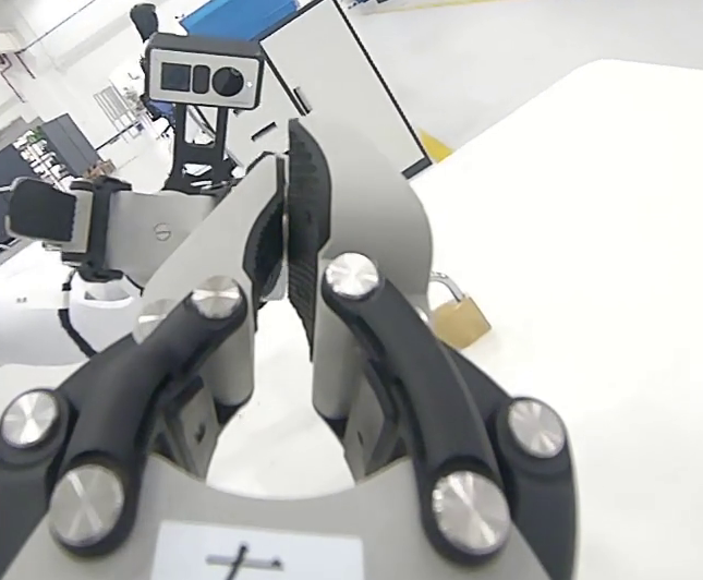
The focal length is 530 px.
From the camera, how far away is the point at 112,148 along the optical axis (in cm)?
602.8

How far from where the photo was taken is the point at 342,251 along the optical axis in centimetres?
10.5

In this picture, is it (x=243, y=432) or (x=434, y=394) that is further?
(x=243, y=432)

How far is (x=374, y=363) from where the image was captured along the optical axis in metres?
0.094

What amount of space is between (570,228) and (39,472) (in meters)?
0.438

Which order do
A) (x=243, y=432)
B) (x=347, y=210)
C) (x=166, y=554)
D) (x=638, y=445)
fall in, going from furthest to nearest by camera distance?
(x=243, y=432) > (x=638, y=445) > (x=347, y=210) > (x=166, y=554)

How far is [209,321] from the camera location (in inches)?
3.60

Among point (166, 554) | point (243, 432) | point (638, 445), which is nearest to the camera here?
point (166, 554)

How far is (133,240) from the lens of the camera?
0.288 meters

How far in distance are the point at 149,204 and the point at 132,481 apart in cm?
23.6

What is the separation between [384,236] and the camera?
0.106m

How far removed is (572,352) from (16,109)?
7365mm

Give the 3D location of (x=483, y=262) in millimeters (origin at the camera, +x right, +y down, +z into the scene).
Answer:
(115, -27, 474)

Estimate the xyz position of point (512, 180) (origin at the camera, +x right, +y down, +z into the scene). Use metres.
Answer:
(0.165, -0.112, 0.537)

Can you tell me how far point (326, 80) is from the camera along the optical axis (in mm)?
2089

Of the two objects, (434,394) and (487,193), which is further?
(487,193)

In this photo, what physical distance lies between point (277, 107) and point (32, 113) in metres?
5.576

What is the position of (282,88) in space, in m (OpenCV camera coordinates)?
(-0.254, -0.836, 2.045)

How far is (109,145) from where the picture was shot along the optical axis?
606.8 cm

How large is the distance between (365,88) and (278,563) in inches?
88.67

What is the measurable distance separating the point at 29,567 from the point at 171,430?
0.027m

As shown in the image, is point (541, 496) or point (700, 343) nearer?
point (541, 496)

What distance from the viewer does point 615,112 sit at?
51.7 centimetres
